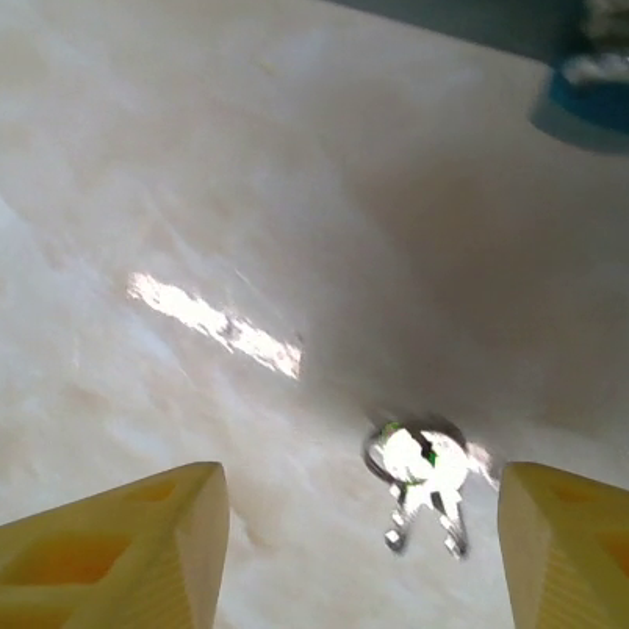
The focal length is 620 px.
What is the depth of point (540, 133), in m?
0.117
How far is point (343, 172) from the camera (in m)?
0.125
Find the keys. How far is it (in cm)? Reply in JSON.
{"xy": [420, 481], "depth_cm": 13.1}
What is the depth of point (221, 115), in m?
0.128
